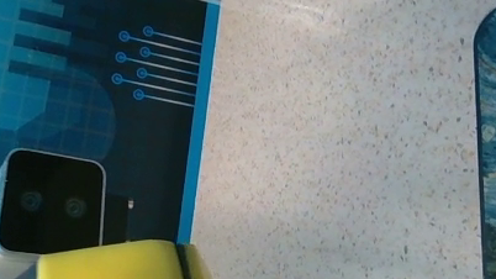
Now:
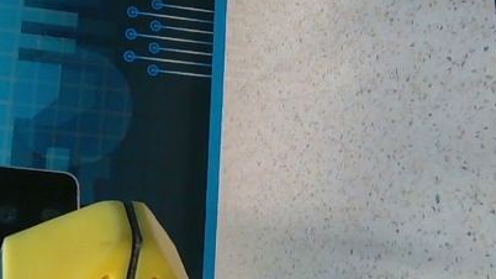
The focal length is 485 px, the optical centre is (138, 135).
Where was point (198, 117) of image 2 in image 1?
[177, 144]
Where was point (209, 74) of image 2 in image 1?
[192, 104]
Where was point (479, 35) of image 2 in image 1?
[453, 106]
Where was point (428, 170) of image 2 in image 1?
[399, 223]
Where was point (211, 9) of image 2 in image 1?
[199, 41]
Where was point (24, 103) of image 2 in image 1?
[9, 114]
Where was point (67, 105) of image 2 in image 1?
[52, 121]
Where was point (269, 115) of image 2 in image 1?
[250, 151]
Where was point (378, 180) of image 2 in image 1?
[351, 226]
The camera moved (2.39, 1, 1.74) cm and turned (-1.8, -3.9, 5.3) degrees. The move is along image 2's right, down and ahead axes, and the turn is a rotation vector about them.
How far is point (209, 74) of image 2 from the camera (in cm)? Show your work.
In image 1: (192, 104)
Lens distortion: small
With the camera's turn undone = (192, 104) rotated by (1.8, 3.9, -5.3) degrees = (222, 82)
Disparity in x = 222 - 209 = 13 px
Pixels from centre = 222 - 138 = 84 px
Depth = (focal length * move right - pixels from centre * move ahead) / disparity = (485 * 2.39 - 84 * 1.74) / 13 = (1159.15 - 146.16) / 13 = 1012.99 / 13 = 77.9 cm
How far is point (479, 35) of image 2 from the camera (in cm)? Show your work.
In image 1: (453, 106)
Lens distortion: small
With the camera's turn undone = (453, 106) rotated by (1.8, 3.9, -5.3) degrees = (498, 57)
Disparity in y = 57 - 35 = 22 px
Pixels from centre = 57 - 135 = -78 px
Depth = (focal length * move down - pixels from centre * move ahead) / disparity = (485 * 1 - (-78) * 1.74) / 22 = (485 - (-135.72)) / 22 = 620.72 / 22 = 28.2 cm
